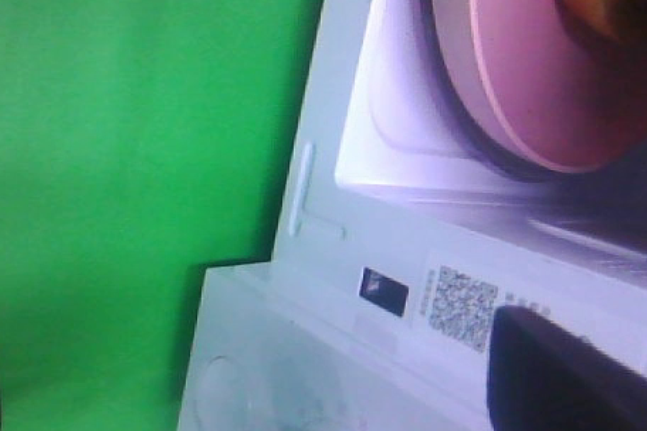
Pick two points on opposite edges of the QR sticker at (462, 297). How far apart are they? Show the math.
True size ≈ 1.7 cm
Endpoints: (448, 335), (470, 277)
Apparent size = √((470 - 448)² + (335 - 277)²) = 62 px
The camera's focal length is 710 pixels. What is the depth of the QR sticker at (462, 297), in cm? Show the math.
Distance = focal length × true size / apparent size = 710 × 1.7 / 62 = 19.5 cm
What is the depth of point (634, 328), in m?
0.16
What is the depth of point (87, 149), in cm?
25.9
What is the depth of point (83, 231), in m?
0.27
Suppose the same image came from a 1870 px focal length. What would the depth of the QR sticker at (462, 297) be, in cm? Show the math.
Distance = focal length × true size / apparent size = 1870 × 1.7 / 62 = 51.3 cm
